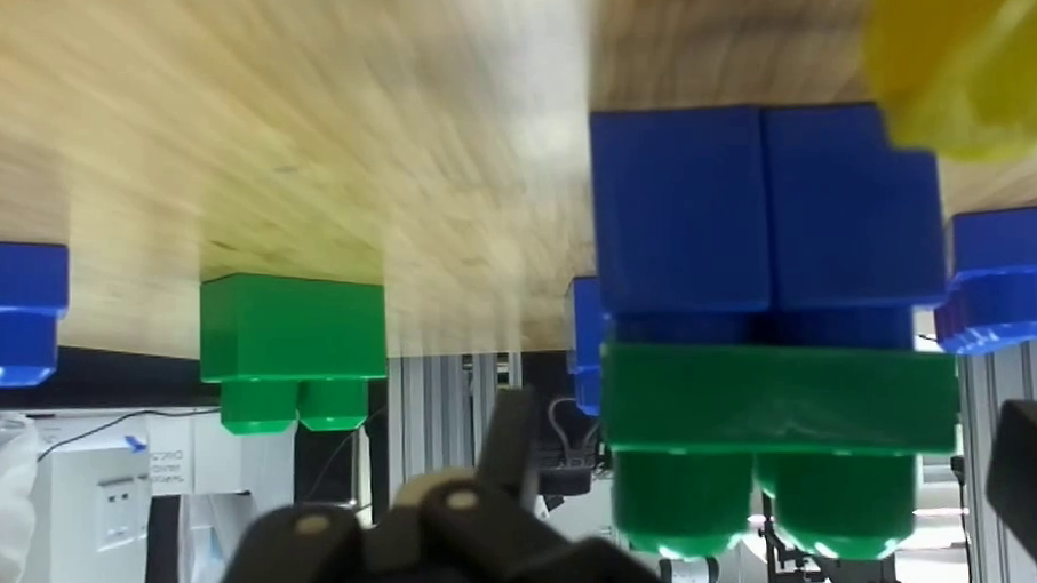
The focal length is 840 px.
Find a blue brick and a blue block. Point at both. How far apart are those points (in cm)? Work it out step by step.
Blue brick: at (851, 189), depth ~ 14.3 cm
Blue block: at (678, 157), depth ~ 14.6 cm
Difference across the image ~ 3.0 cm
Depth difference = 14.6 - 14.3 = 0.3 cm
Total distance = sqrt(difference across the image**2 + depth difference**2) = sqrt(3.0**2 + 0.3**2) = 3.0 cm
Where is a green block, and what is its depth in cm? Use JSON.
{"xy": [292, 332], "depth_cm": 30.9}
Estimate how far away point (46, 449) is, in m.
1.292
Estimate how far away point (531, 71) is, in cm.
12.7
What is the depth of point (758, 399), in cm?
14.2
